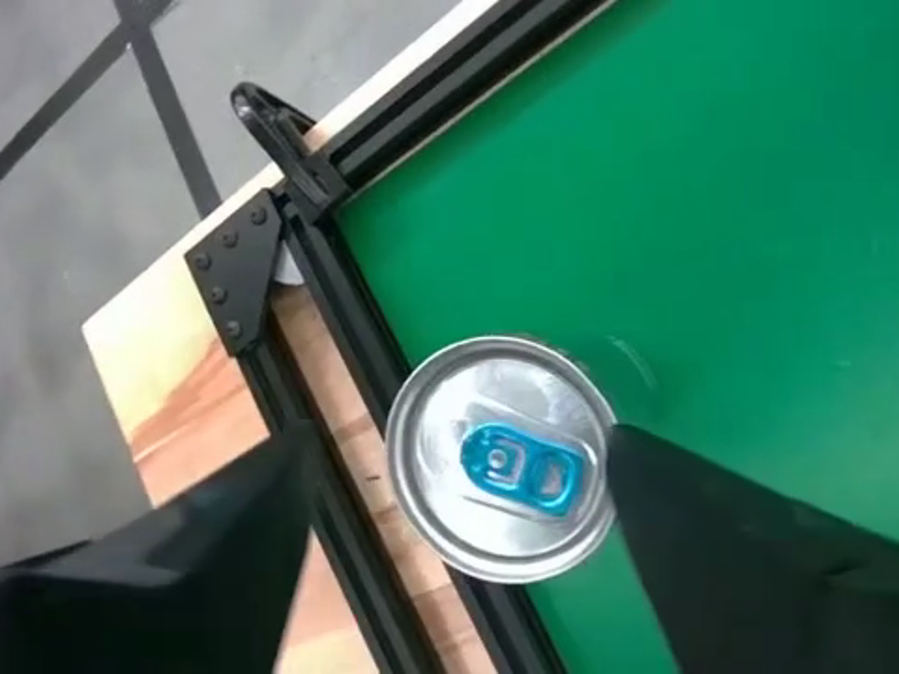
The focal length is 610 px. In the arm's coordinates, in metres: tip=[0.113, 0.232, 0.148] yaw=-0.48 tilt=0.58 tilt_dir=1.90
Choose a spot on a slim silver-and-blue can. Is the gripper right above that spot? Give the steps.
Slim silver-and-blue can: pixel (502, 459)
Going straight down, the gripper lands at: (493, 438)
Gap right in the image ≈ 0.001 m
Gap up in the image ≈ -0.004 m
Image right, in the arm's axes = (cos(yaw), sin(yaw)) = (cos(-0.48), sin(-0.48)) = (0.887, -0.462)
Image up, in the arm's axes = (-sin(yaw), cos(yaw)) = (0.462, 0.887)
Move = gap right * image right + gap up * image up = 0.001 * (0.887, -0.462) + (-0.004) * (0.462, 0.887) = (-0.001, -0.004) m
Goal = tip + move = (0.113, 0.232) + (-0.001, -0.004) = (0.112, 0.228) m
Length of the move = sqrt((-0.001)^2 + (-0.004)^2) = 0.004 m
Lined up (within 0.02 m)? 0.004 < 0.02, so yes
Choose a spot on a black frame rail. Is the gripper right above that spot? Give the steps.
Black frame rail: pixel (328, 206)
Going straight down, the gripper lands at: (493, 438)
Gap right in the image ≈ -0.110 m
Gap up in the image ≈ 0.087 m
Image right, in the arm's axes = (cos(yaw), sin(yaw)) = (cos(-0.48), sin(-0.48)) = (0.887, -0.462)
Image up, in the arm's axes = (-sin(yaw), cos(yaw)) = (0.462, 0.887)
Move = gap right * image right + gap up * image up = -0.110 * (0.887, -0.462) + 0.087 * (0.462, 0.887) = (-0.057, 0.128) m
Goal = tip + move = (0.113, 0.232) + (-0.057, 0.128) = (0.056, 0.360) m
Length of the move = sqrt((-0.057)^2 + 0.128^2) = 0.140 m
Lined up (within 0.02 m)? 0.140 >= 0.02, so no
